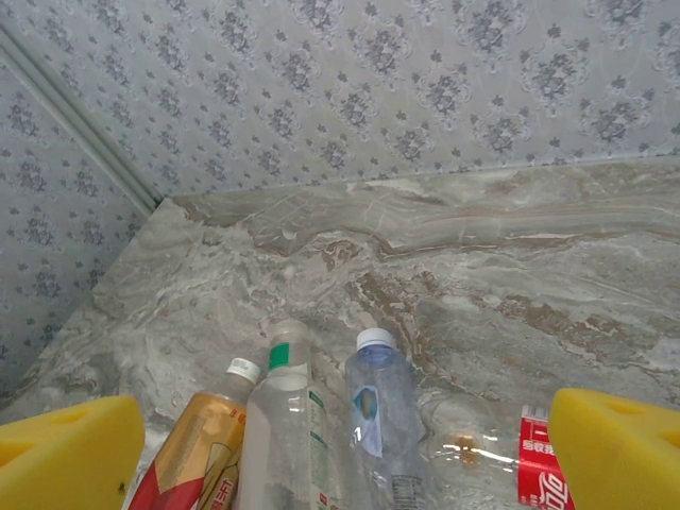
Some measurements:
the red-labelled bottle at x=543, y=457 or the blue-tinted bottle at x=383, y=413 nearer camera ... The red-labelled bottle.
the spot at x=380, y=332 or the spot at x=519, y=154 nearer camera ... The spot at x=380, y=332.
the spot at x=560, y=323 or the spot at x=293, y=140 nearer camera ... The spot at x=560, y=323.
